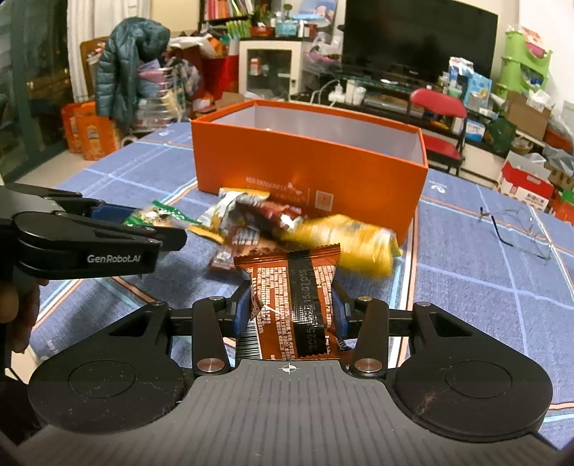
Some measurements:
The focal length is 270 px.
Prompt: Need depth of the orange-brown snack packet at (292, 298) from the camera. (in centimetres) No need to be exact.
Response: 12

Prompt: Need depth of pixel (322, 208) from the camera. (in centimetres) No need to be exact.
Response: 30

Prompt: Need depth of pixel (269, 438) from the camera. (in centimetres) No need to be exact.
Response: 4

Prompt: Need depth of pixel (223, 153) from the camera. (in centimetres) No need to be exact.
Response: 31

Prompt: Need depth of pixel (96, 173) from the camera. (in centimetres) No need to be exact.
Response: 41

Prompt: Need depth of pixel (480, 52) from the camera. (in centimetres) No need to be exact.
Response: 108

